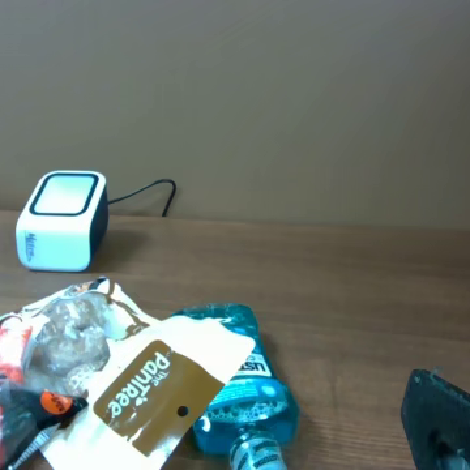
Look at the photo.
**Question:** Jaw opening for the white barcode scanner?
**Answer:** 10.6 cm

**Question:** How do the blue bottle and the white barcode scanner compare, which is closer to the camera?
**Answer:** the blue bottle

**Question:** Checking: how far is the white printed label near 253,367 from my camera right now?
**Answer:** 30.6 cm

